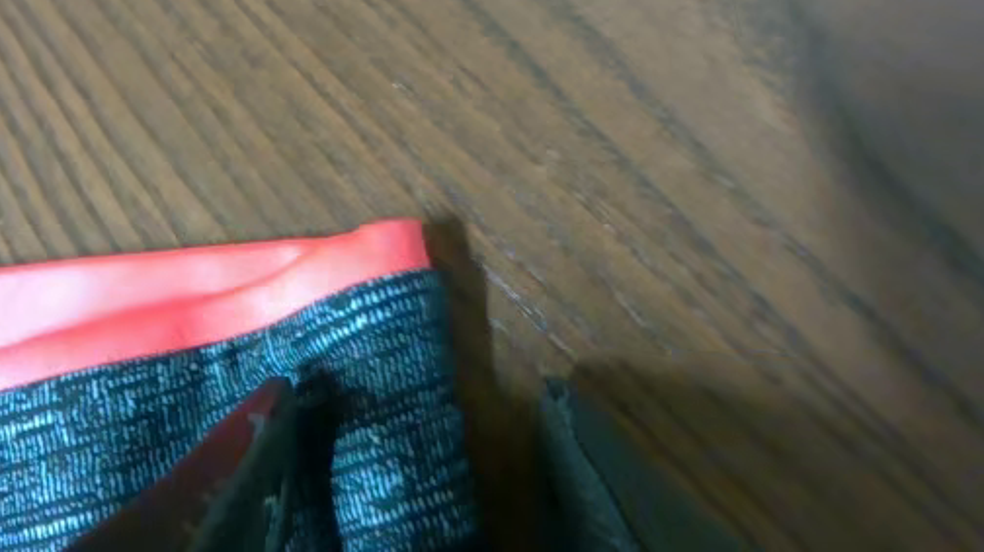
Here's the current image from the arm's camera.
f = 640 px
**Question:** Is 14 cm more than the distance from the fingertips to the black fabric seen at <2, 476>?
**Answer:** Yes

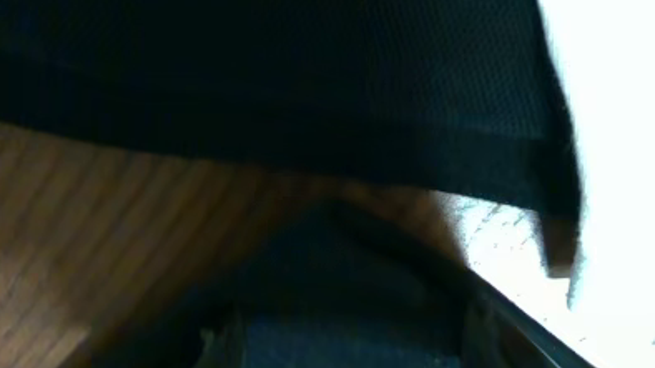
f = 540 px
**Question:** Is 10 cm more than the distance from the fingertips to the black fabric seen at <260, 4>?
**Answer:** Yes

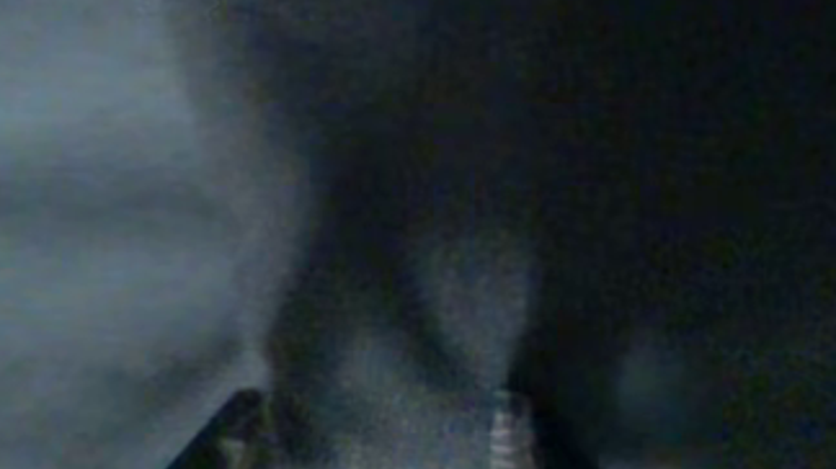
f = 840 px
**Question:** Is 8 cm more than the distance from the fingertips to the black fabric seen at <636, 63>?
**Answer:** Yes

